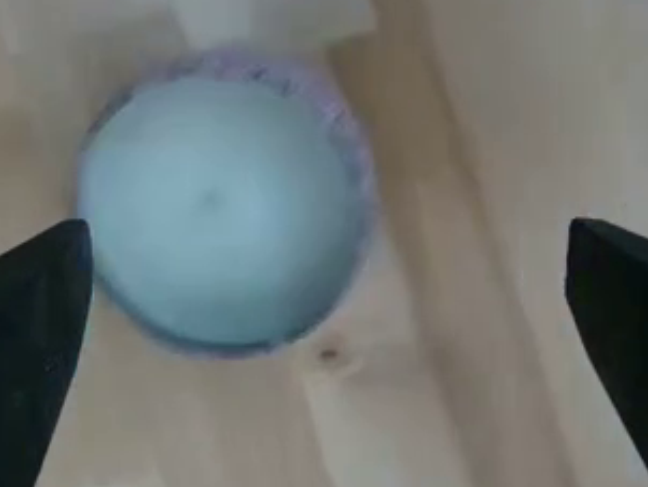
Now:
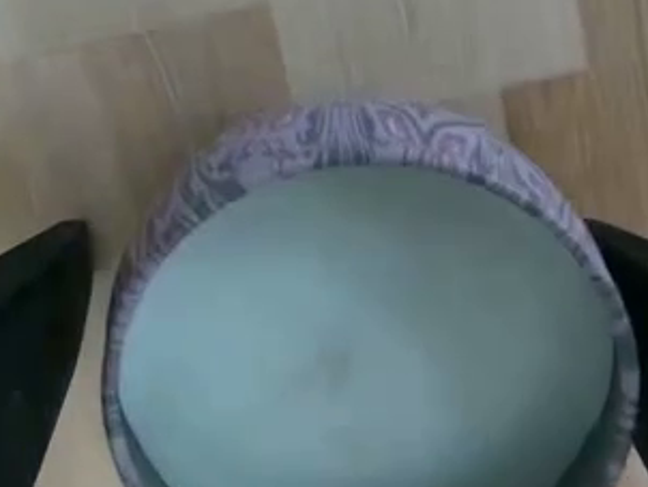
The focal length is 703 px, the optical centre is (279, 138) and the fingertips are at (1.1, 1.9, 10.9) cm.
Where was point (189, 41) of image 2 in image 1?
[126, 31]
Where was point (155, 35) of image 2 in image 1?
[105, 30]
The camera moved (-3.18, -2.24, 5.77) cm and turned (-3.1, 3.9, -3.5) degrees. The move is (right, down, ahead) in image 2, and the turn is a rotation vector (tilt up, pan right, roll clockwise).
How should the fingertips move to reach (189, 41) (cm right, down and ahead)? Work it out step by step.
Same point in image 1: (126, 31)
Lens distortion: small
Without the rotation = (126, 31) rotated by (3.1, -3.9, 3.5) degrees = (81, -21)
Parallax in x = 81 - 189 = -108 px
Pixels from centre = 81 - 279 = -198 px
Depth = (focal length * move right - pixels from centre * move ahead) / parallax = (703 * (-3.18) - (-198) * 5.77) / (-108) = (-2235.54 - (-1142.46)) / (-108) = -1093.08 / (-108) = 10.1 cm
Right of the camera = (x - centre x) * depth / focal length = (189 - 279) * 10.1 / 703 = -1.3 cm
Down from the camera = (y - centre y) * depth / focal length = (41 - 138) * 10.1 / 703 = -1.4 cm
Offset = (right, down, depth) - fingertips = (-1.3, -1.4, 10.1) - (1.1, 1.9, 10.9) = (-2.4, -3.3, -0.8) cm
If I closed now, would that point be between the fingertips? no
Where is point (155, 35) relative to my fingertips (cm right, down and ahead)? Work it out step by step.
Same point in image 1: (105, 30)
Lens distortion: small
Without the rotation = (105, 30) rotated by (3.1, -3.9, 3.5) degrees = (60, -24)
Parallax in x = 60 - 155 = -95 px
Pixels from centre = 60 - 279 = -219 px
Depth = (focal length * move right - pixels from centre * move ahead) / parallax = (703 * (-3.18) - (-219) * 5.77) / (-95) = (-2235.54 - (-1263.63)) / (-95) = -971.91 / (-95) = 10.2 cm
Right of the camera = (x - centre x) * depth / focal length = (155 - 279) * 10.2 / 703 = -1.8 cm
Down from the camera = (y - centre y) * depth / focal length = (35 - 138) * 10.2 / 703 = -1.5 cm
Offset = (right, down, depth) - fingertips = (-1.8, -1.5, 10.2) - (1.1, 1.9, 10.9) = (-2.9, -3.4, -0.7) cm
If I closed now, would that point be between the fingertips? no
